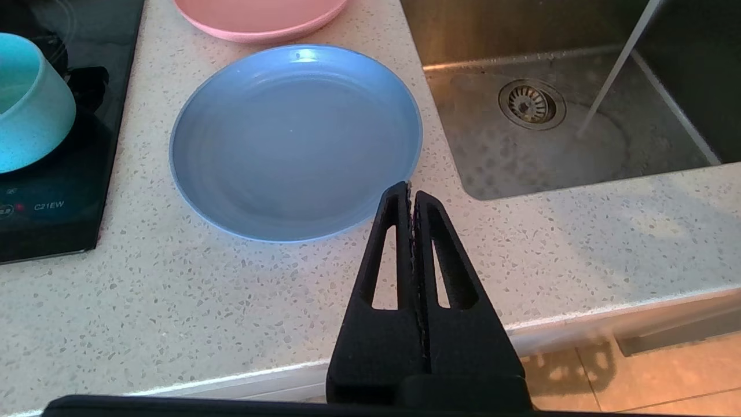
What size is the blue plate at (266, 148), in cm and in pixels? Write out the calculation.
Actual size ≈ 19.2 cm
Edges: (171, 168), (420, 118)
Size in pixels = √((420 − 171)² + (168 − 118)²) = 254 px
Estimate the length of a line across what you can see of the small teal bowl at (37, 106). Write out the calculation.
Actual size ≈ 8.4 cm
Edges: (37, 47), (37, 160)
Size in pixels = 160 − 47 = 113 px
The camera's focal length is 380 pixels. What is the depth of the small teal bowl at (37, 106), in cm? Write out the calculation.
Depth = focal length × actual size ÷ size in pixels = 380 × 8.4 ÷ 113 = 28.2 cm
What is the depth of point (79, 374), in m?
0.234
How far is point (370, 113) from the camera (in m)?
0.330
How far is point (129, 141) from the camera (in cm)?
31.5
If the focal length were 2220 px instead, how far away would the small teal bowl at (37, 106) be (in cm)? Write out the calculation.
Depth = focal length × actual size ÷ size in pixels = 2220 × 8.4 ÷ 113 = 165.0 cm
